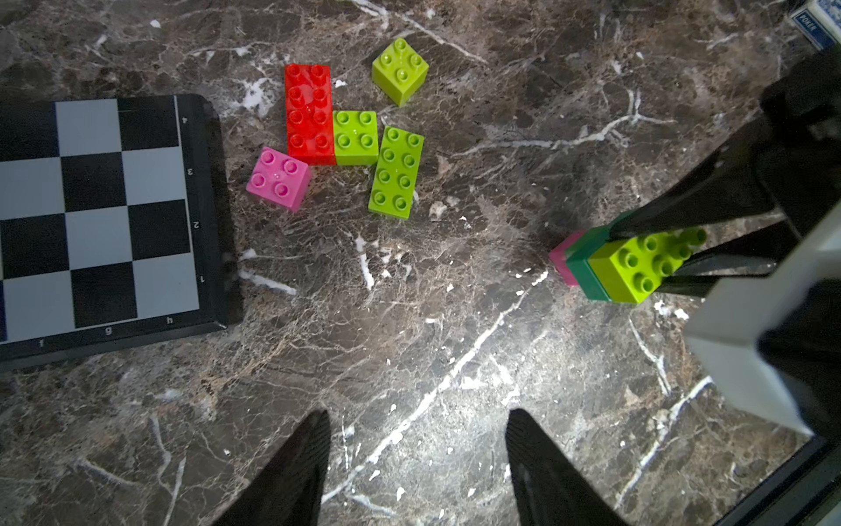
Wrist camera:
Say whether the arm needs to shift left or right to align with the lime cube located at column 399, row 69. left
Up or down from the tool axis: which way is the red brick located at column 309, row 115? up
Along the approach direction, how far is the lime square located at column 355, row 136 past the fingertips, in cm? 16.5
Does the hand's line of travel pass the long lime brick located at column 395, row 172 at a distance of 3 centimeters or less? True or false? false
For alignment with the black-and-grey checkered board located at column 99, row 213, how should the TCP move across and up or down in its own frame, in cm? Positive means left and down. (18.5, -3.0)
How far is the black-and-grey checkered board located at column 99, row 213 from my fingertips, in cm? 21.4
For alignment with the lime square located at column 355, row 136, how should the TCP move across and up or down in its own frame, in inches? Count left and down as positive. (1.6, -2.5)
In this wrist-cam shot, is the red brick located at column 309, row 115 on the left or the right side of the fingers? left
